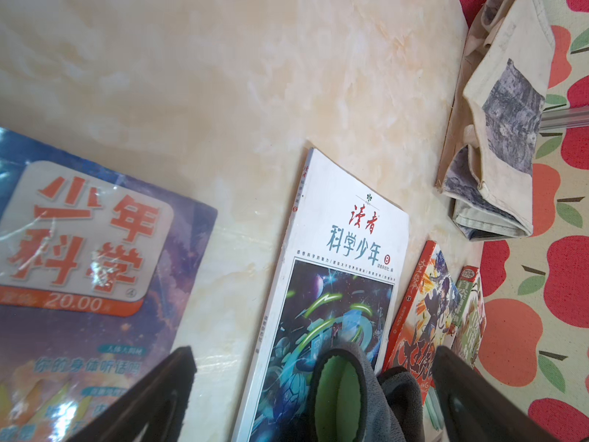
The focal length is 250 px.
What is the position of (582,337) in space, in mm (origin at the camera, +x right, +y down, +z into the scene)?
(614, 233, 482)

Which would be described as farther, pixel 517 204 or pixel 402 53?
pixel 517 204

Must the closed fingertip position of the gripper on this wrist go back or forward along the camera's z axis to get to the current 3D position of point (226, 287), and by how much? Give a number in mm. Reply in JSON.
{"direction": "forward", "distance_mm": 73}

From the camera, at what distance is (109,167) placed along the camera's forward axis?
0.128 metres

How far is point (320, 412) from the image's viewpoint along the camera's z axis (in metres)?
0.217

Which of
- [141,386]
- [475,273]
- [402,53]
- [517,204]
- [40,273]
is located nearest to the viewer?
[141,386]

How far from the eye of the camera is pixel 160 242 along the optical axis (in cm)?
12.3

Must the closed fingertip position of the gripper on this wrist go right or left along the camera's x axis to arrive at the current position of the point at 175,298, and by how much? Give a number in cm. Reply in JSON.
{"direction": "left", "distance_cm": 6.6}

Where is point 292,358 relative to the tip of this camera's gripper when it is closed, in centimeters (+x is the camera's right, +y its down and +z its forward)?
(-0.8, 5.7, 11.0)

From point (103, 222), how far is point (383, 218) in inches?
10.00

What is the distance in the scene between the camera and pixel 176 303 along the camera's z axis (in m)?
0.128

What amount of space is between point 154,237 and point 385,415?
0.773ft

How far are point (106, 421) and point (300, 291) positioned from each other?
0.150 m

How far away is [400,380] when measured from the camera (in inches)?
10.96

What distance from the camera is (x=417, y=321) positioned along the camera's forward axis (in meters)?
0.335

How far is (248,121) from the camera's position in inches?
6.62

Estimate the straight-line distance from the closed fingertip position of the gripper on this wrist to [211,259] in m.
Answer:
0.092

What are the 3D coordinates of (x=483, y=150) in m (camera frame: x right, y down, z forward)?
(0.269, -0.094, 0.329)

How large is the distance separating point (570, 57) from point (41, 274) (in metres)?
0.810

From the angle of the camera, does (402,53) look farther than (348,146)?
Yes

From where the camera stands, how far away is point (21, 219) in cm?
10.0

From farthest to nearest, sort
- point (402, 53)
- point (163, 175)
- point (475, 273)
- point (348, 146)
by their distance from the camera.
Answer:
point (475, 273) > point (402, 53) > point (348, 146) > point (163, 175)

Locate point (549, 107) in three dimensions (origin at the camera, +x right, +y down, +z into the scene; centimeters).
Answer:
(65.1, -27.1, 57.5)

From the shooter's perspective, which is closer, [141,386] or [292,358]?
[141,386]

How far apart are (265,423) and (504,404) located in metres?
0.182

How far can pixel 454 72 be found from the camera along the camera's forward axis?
0.387 meters

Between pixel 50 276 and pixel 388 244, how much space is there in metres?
0.286
